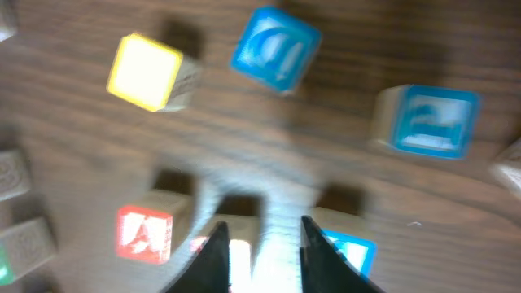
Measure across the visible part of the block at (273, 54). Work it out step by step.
Real size ≈ 3.2 cm
Endpoints: (260, 81), (293, 16)
Apparent size = √((293 - 260)² + (81 - 16)²) = 73 px
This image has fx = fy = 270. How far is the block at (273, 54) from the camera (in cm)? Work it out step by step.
Depth = focal length × real size / apparent size = 270 × 3.2 / 73 = 11.8 cm
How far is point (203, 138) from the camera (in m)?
0.163
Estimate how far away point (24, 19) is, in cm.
16.9
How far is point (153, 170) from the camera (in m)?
0.171
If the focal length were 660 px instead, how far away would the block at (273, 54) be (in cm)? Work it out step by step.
Depth = focal length × real size / apparent size = 660 × 3.2 / 73 = 28.9 cm
